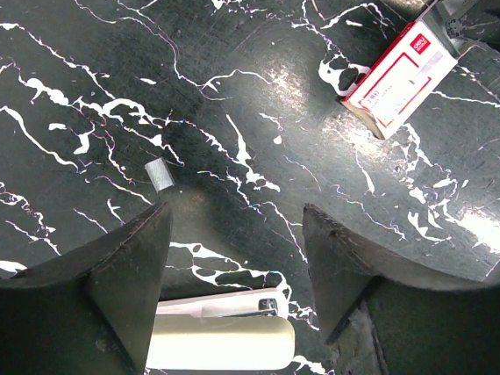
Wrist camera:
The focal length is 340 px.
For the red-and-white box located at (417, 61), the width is 39mm.
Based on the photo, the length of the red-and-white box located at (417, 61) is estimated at 68mm.
